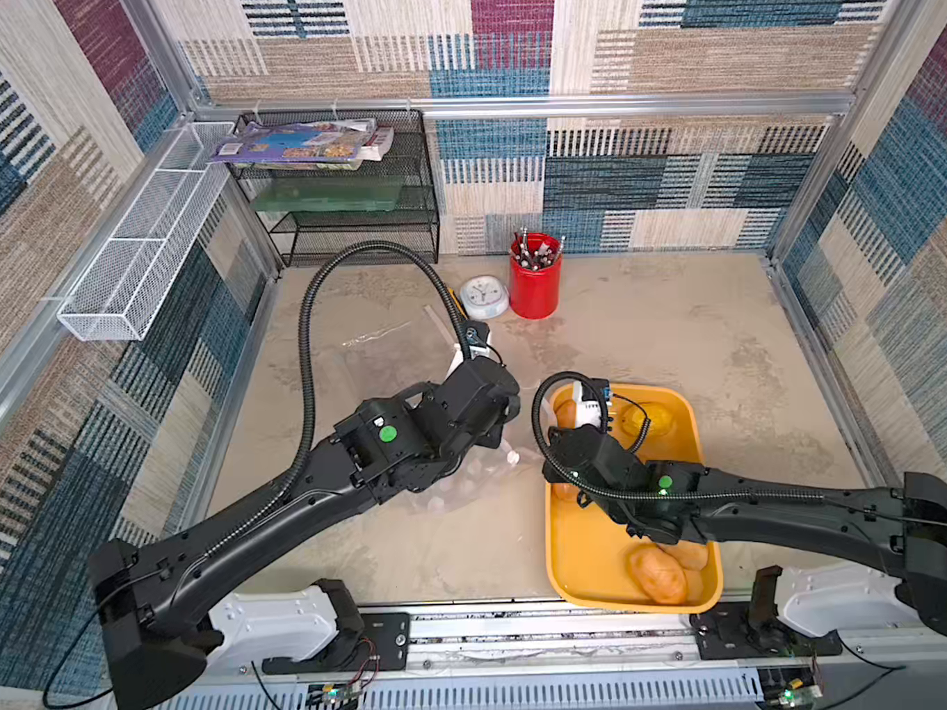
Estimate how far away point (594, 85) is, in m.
0.956
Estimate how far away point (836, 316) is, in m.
1.067
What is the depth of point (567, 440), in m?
0.626
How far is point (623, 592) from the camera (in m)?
0.798
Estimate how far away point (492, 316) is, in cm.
111.3
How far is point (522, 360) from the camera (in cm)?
108.7
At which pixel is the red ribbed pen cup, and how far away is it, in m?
(534, 286), 1.105 m
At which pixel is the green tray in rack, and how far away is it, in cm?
(301, 192), 100.1 cm
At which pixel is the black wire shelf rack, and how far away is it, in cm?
(338, 188), 105.8 cm
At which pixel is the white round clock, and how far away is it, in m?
(481, 297), 1.116 m
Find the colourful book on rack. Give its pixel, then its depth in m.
(324, 143), 0.833 m
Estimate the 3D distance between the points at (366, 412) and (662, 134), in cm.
83.3
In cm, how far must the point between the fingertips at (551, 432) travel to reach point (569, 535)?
17.3
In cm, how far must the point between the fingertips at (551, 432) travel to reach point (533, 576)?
21.8
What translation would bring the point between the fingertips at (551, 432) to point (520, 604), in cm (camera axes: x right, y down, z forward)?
-4.7, 26.5, 0.0
